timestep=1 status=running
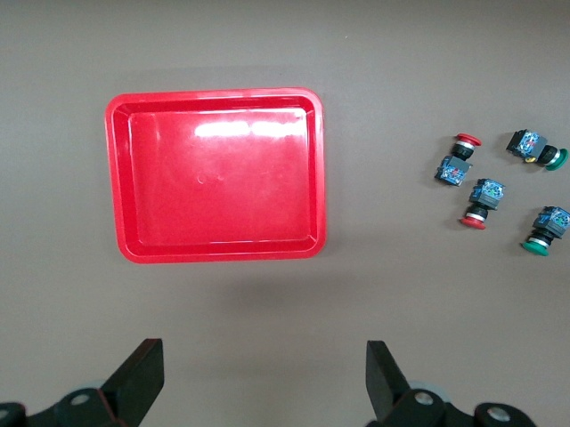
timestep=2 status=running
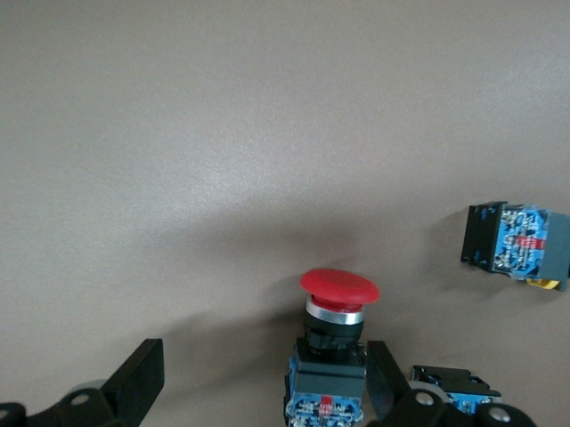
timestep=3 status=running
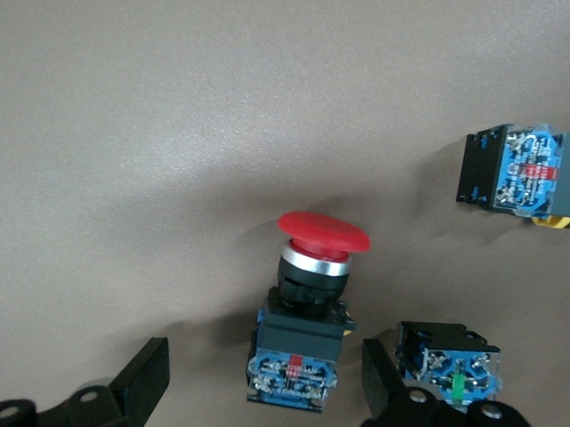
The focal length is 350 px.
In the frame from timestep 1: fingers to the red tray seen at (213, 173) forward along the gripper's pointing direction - 40.4 cm
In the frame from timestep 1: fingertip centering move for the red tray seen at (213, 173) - 10.9 cm to the left / 9.8 cm up
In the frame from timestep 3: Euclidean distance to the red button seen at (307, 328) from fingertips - 3.8 cm
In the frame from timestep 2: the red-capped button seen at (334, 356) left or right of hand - Right
